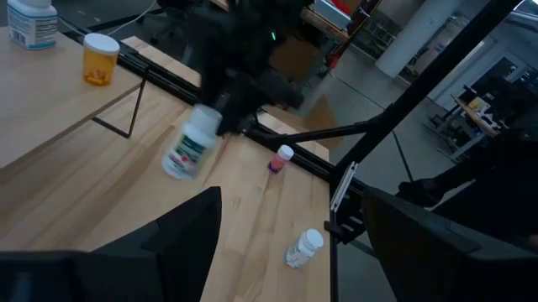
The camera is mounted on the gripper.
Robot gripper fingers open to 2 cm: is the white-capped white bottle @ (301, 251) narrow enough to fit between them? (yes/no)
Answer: no
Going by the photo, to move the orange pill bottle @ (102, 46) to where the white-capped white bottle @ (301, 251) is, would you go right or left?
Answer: right
